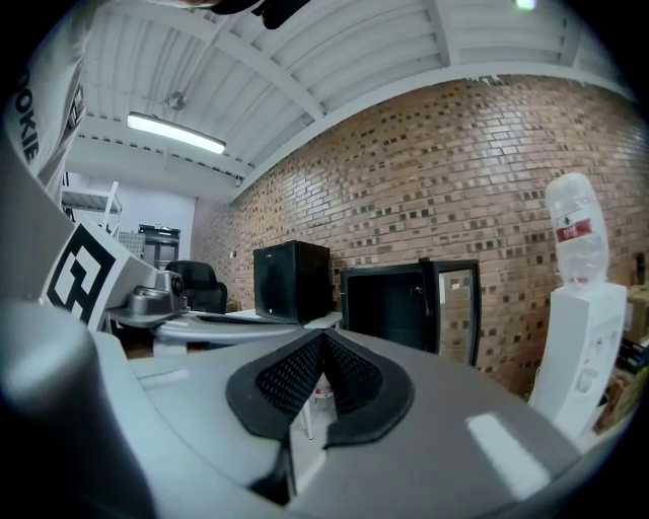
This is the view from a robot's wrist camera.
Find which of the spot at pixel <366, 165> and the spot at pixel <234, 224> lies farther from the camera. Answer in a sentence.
The spot at pixel <234, 224> is more distant.
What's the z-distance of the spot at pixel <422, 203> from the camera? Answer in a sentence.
I'd say 78.9 centimetres.
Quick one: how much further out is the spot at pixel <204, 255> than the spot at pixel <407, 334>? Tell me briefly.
Roughly 290.5 centimetres farther from the camera.
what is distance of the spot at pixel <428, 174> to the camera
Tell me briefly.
Maybe 76.5 centimetres.
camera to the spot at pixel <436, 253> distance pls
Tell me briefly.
Roughly 73.5 centimetres from the viewpoint.
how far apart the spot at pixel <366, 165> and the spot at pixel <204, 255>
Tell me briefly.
Just about 457.0 centimetres.
